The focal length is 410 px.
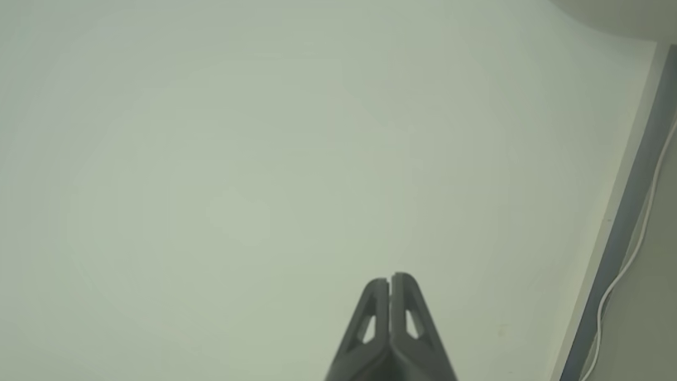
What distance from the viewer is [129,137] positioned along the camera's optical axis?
65.0cm

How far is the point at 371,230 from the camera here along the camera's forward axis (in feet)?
2.319

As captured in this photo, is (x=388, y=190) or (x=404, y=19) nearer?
(x=404, y=19)

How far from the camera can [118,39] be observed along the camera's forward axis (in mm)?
601

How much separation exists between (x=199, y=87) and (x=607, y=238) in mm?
727

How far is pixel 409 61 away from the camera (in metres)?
0.606

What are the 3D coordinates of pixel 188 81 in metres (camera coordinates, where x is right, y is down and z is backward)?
(-0.206, -0.148, -0.620)

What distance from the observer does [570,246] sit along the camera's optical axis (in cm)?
71.8

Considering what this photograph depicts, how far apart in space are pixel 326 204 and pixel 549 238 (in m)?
0.413

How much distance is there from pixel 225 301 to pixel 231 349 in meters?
0.119

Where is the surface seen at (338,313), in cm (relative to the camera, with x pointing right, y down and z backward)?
(-0.1, 23.7, -77.1)

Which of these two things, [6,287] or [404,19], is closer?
[404,19]

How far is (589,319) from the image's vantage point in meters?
0.766

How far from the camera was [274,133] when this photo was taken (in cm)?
64.6

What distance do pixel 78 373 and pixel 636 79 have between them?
3.761ft

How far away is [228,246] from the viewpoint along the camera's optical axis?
0.718m

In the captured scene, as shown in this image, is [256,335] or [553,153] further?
[256,335]

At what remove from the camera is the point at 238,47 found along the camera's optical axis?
60.2cm

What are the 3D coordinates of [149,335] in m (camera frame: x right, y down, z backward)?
(-0.362, 0.278, -0.790)

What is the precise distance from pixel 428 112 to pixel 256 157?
272 mm

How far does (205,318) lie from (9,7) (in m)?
0.533
